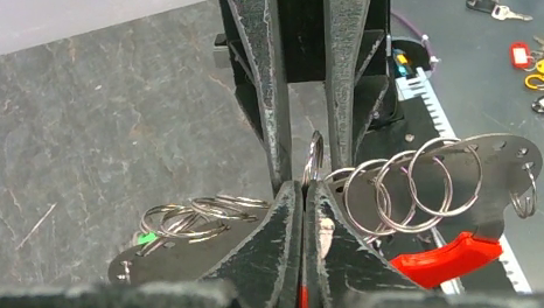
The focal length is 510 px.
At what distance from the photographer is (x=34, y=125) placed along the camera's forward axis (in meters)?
0.761

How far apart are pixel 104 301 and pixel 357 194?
0.421 feet

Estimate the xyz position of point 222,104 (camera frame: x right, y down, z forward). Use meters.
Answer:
(-0.067, -0.069, 0.704)

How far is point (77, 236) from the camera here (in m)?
0.624

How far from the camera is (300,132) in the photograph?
64.2 centimetres

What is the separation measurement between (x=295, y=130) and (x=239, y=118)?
0.273ft

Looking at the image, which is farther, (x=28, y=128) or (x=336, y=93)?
(x=28, y=128)

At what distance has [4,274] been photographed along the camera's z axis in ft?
2.022

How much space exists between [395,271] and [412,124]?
21.63 inches

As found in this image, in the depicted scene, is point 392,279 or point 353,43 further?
point 353,43

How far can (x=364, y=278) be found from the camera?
0.268ft

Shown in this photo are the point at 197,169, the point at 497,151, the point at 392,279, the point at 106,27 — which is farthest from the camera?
the point at 106,27

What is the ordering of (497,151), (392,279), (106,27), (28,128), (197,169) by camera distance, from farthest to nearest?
(106,27) > (28,128) > (197,169) > (497,151) > (392,279)

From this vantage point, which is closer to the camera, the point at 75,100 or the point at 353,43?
the point at 353,43

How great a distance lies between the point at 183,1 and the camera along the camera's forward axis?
901 millimetres

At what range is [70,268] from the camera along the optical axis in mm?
599

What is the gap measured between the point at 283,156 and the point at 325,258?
74 mm

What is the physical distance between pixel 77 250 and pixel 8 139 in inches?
9.71

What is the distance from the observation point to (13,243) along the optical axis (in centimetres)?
64.0

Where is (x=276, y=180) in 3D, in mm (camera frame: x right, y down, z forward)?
(2, 8, 160)

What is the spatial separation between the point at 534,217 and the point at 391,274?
0.494m

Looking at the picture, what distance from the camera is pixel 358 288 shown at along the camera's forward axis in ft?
0.254

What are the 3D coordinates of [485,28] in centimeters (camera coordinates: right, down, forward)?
(29.9, -17.6, 67.6)
